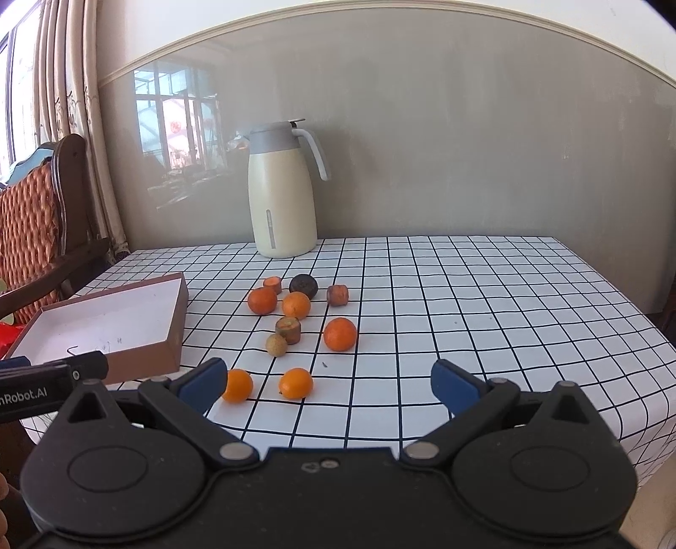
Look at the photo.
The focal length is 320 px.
Moving the large orange near (x=339, y=332) so it sits at the cream thermos jug: farther from the camera, or closer to the camera?
Farther
Hey, can you tell me if the large orange near (x=339, y=332) is narrower than 9.1 cm? Reply YES or NO.
YES
Left or right: which way does the shallow cardboard box near (x=134, y=323) travel to reach the cream thermos jug in this shot?
Right
To get the dark round fruit near (x=301, y=283) to the cream thermos jug, which way does it have to go in the frame: down or up?
Up
Going by the image alone, is the large orange near (x=339, y=332) on the right or the left of the shallow cardboard box near (x=134, y=323)?
Right
Horizontal position check: is the shallow cardboard box near (x=134, y=323) right or left of the dark round fruit near (x=301, y=283) in the image?
Left
is the cream thermos jug down or up from the large orange near (x=339, y=332) in the frame
Up
Which is it in the photo: is the shallow cardboard box near (x=134, y=323) up or down from the cream thermos jug?
Down
